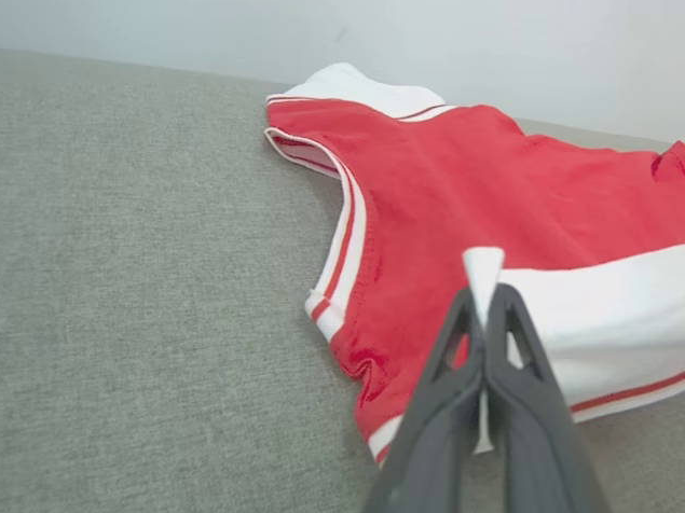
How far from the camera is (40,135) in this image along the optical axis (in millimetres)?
299

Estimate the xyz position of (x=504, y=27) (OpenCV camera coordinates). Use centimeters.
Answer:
(20.0, -29.2, 63.7)

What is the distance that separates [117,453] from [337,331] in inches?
3.17

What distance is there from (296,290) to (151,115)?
16.3 centimetres

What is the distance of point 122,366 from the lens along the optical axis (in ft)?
0.658

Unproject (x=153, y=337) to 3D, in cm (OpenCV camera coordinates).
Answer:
(-6.6, 2.9, 21.2)

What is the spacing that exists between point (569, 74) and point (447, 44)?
0.210 metres

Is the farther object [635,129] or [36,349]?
[635,129]

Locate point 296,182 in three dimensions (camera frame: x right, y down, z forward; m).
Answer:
(-0.024, -0.041, 0.308)

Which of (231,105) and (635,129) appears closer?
(231,105)

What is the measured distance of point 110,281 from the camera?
0.228 meters

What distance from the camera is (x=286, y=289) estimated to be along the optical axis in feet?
0.794

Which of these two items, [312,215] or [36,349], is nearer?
[36,349]

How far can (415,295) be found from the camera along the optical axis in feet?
0.777

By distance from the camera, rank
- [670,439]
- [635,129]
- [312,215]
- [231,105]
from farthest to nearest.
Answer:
[635,129] → [231,105] → [312,215] → [670,439]

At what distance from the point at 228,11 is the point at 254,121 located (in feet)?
0.820

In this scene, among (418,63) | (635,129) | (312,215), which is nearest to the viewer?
(312,215)

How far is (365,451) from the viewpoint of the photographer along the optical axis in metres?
0.193

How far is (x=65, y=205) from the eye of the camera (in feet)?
0.847

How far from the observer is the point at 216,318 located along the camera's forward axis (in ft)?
0.732

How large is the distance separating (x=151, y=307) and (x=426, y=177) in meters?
0.158

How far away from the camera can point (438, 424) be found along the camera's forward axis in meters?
0.073

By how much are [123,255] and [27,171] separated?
0.234ft
